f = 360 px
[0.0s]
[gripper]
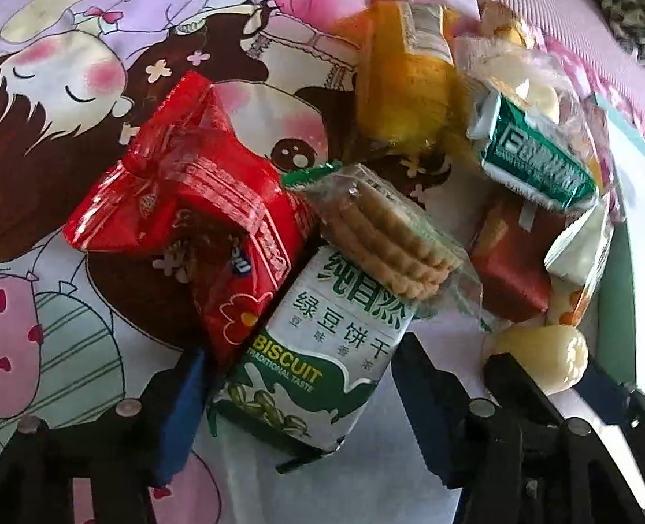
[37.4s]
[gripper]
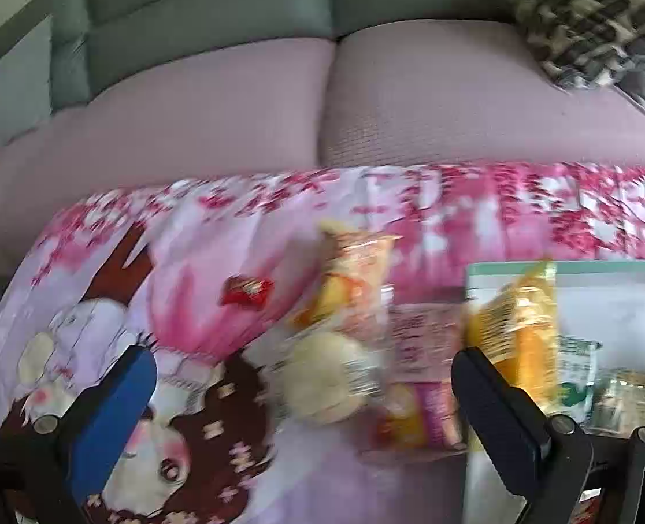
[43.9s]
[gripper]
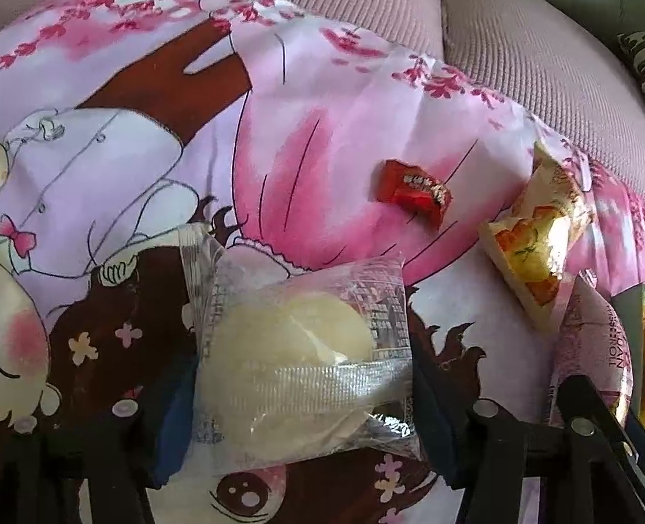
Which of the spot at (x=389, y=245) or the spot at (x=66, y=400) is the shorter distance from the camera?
The spot at (x=66, y=400).
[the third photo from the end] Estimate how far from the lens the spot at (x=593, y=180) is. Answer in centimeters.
About 11.2 cm.
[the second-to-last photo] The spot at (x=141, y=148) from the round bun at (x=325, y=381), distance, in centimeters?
About 50.2 cm.
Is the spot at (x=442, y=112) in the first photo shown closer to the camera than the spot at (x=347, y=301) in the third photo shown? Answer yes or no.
No.
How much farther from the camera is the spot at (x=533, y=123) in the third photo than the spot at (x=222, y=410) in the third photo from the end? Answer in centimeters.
13.1 cm.
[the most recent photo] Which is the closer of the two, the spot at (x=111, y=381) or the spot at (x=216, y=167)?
The spot at (x=111, y=381).
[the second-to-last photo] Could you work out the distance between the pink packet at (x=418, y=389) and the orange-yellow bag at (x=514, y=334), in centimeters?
About 6.2 cm.
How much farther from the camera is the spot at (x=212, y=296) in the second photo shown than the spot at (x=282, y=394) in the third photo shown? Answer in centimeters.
20.2 cm.
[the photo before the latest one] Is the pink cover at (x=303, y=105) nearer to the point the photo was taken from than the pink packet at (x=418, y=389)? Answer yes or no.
No.
